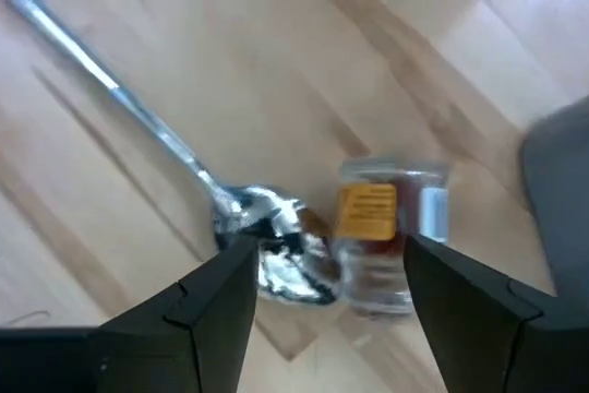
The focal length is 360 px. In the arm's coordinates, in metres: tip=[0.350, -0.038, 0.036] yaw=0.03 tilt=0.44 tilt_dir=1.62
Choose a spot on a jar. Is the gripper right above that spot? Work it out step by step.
Jar: at (393, 194)
Spot straight below the gripper: (335, 250)
Offset right in the image ≈ 0.019 m
Offset up in the image ≈ 0.018 m
Image right, in the arm's axes = (cos(yaw), sin(yaw)) = (cos(0.03), sin(0.03)) = (1.000, 0.030)
Image up, in the arm's axes = (-sin(yaw), cos(yaw)) = (-0.030, 1.000)
Move = offset right × image right + offset up × image up = 0.019 × (1.000, 0.030) + 0.018 × (-0.030, 1.000) = (0.018, 0.019) m
New position = tip + move = (0.350, -0.038) + (0.018, 0.019) = (0.368, -0.019) m
Distance to move = √(0.018² + 0.019²) = 0.026 m
Lined up (within 0.02 m)? 0.026 ≥ 0.02, so no
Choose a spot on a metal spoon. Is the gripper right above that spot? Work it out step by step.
Metal spoon: at (255, 211)
Spot straight below the gripper: (335, 250)
Offset right in the image ≈ -0.031 m
Offset up in the image ≈ 0.014 m
Image right, in the arm's axes = (cos(yaw), sin(yaw)) = (cos(0.03), sin(0.03)) = (1.000, 0.030)
Image up, in the arm's axes = (-sin(yaw), cos(yaw)) = (-0.030, 1.000)
Move = offset right × image right + offset up × image up = -0.031 × (1.000, 0.030) + 0.014 × (-0.030, 1.000) = (-0.031, 0.013) m
New position = tip + move = (0.350, -0.038) + (-0.031, 0.013) = (0.319, -0.025) m
Distance to move = √((-0.031)² + 0.013²) = 0.034 m
Lined up (within 0.02 m)? 0.034 ≥ 0.02, so no
